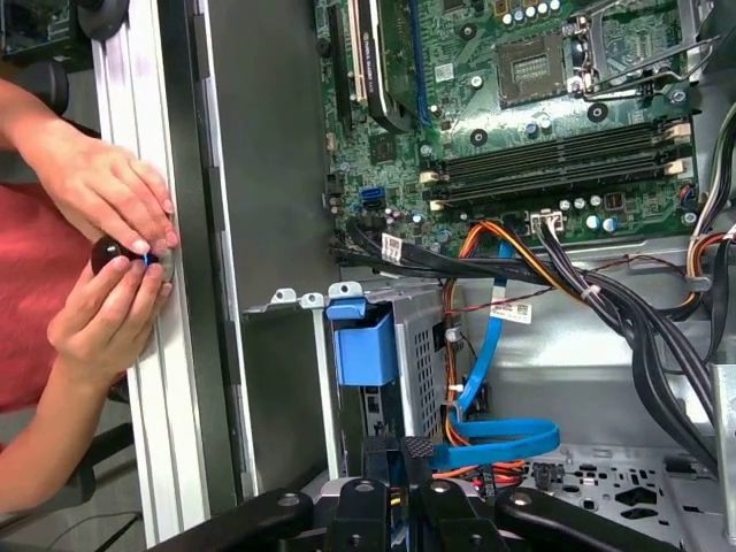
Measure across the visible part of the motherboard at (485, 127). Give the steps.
Real size ≈ 24.6 cm
Edge pixels: (326, 127), (690, 127)
Apparent size = 690 - 326 = 364 px
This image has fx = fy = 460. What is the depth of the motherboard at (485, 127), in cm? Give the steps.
Distance from the camera = focal length * real size / apparent size = 460 * 24.6 / 364 = 31.1 cm
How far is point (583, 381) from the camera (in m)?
0.32
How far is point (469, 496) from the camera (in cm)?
11.3
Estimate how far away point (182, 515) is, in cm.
48.8
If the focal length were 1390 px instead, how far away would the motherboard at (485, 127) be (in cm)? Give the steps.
Distance from the camera = focal length * real size / apparent size = 1390 * 24.6 / 364 = 93.9 cm
